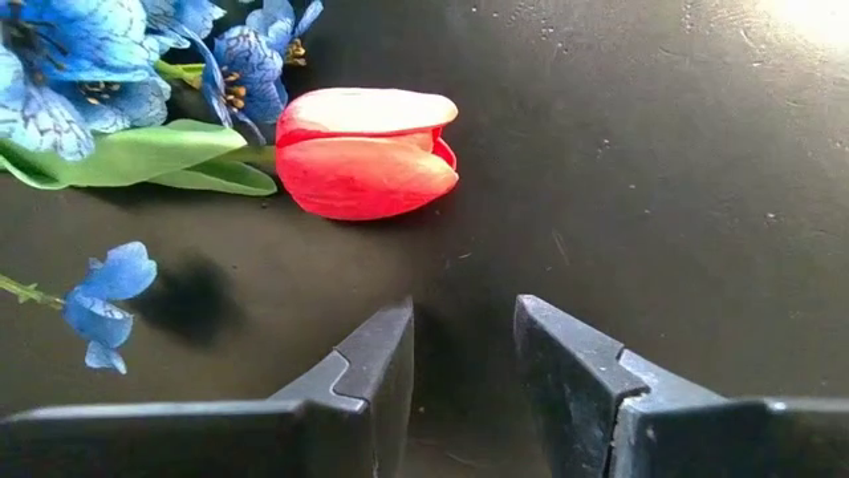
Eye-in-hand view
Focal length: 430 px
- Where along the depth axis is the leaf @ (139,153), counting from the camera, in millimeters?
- 103 mm.
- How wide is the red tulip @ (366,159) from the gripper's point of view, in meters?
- 0.044 m.
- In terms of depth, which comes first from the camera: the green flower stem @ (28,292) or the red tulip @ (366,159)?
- The red tulip.
